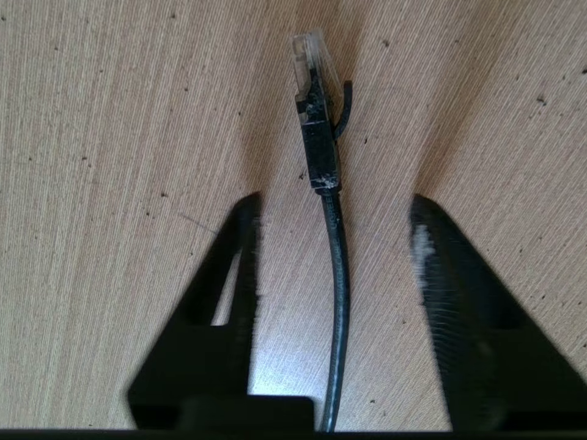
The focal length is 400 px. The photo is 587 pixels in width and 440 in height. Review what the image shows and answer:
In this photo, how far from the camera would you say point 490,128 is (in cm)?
12.0

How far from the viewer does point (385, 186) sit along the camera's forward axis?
127mm

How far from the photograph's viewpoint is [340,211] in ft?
0.412

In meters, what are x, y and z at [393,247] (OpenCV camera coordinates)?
(0.034, 0.010, 0.135)

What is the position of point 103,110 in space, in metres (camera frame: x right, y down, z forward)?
(-0.058, -0.033, 0.122)

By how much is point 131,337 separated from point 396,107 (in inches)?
5.08

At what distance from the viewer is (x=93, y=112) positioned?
0.122m

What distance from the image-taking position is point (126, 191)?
0.435 ft

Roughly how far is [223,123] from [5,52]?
64 mm

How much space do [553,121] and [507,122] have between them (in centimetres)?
1.4

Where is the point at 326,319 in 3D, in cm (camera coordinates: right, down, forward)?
(1.3, 3.8, 14.8)

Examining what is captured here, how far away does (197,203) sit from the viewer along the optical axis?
0.133 metres

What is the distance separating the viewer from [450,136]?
4.76 inches

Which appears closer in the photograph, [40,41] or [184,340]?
[184,340]

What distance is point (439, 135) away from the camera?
0.396ft

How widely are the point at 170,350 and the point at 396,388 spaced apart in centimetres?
11.4

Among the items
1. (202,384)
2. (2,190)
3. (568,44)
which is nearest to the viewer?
(202,384)

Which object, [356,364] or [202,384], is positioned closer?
[202,384]

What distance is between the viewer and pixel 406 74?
0.114 m

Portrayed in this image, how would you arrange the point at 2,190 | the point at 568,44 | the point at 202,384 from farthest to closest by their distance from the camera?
the point at 2,190 → the point at 568,44 → the point at 202,384

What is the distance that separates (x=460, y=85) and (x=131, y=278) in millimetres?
128

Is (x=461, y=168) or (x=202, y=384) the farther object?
(x=461, y=168)

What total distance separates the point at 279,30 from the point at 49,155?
0.271ft
